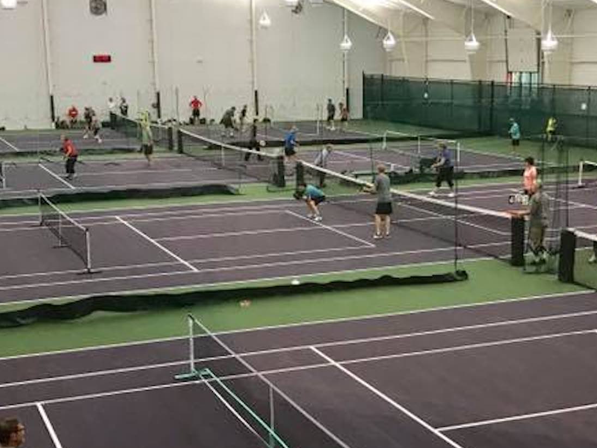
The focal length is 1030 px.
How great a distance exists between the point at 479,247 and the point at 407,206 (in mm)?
6096

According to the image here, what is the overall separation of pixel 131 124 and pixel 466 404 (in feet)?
138

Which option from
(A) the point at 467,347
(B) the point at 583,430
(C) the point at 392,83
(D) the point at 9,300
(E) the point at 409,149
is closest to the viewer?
(B) the point at 583,430

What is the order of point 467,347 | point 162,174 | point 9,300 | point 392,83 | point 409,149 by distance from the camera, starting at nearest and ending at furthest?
1. point 467,347
2. point 9,300
3. point 162,174
4. point 409,149
5. point 392,83

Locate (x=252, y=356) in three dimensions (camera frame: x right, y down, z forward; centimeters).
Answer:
(-73, 210, 1628)

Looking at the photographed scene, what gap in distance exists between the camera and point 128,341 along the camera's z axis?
17.3 meters

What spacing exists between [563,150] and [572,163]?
8.06ft

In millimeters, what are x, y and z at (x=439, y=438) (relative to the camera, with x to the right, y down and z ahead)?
(1741, 2650, 12490)

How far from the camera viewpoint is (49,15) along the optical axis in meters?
59.7

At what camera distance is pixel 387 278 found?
2085cm

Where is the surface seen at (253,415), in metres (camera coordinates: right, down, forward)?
(-0.58, 2.48, 13.22)

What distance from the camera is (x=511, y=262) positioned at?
73.7 feet

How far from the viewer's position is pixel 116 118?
57.9m

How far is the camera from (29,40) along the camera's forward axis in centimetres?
5959

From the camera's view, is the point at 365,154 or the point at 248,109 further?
the point at 248,109

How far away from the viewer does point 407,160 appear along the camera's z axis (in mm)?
42372

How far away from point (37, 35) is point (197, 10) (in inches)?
368

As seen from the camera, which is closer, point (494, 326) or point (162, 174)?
point (494, 326)

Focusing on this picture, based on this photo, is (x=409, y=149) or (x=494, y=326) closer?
(x=494, y=326)

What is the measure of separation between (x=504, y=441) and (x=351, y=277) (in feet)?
31.9

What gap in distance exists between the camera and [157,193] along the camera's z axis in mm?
33793

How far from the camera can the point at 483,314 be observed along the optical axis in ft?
60.5

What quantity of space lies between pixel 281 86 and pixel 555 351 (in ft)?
166
